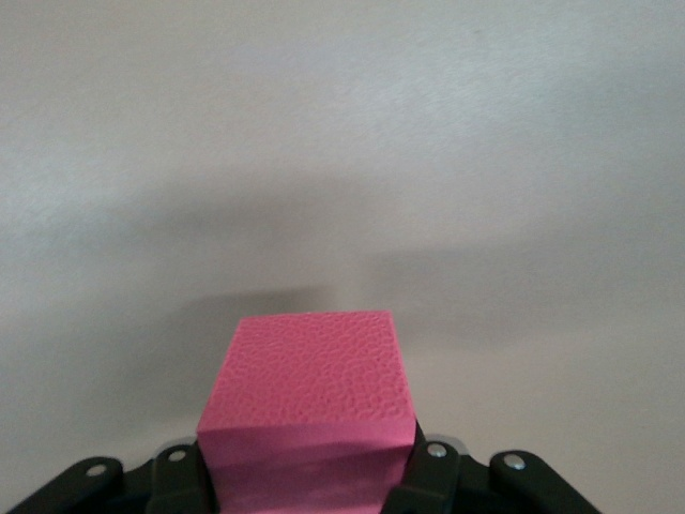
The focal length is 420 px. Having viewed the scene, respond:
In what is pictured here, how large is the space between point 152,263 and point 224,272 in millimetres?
42

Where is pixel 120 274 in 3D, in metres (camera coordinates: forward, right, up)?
(0.242, -0.132, -0.009)

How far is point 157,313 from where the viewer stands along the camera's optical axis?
9.83 inches

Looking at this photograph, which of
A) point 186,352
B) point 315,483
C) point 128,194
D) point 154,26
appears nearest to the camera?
point 315,483

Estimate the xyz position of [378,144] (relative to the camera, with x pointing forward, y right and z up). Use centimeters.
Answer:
(22.8, 1.8, 6.3)

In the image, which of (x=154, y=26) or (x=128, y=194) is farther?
(x=128, y=194)

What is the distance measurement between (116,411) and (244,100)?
0.212 m

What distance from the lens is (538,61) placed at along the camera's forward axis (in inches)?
8.64

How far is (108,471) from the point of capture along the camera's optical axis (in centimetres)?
10.4

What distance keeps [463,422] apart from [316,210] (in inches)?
6.79

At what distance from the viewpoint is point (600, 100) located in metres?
0.226

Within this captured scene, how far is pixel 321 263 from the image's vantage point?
0.245m

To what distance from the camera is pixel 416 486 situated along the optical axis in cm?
9.4

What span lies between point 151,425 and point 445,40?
0.292 metres

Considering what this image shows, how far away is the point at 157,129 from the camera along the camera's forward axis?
0.222 meters

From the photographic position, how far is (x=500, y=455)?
4.35 inches

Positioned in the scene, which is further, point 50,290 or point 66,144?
point 50,290
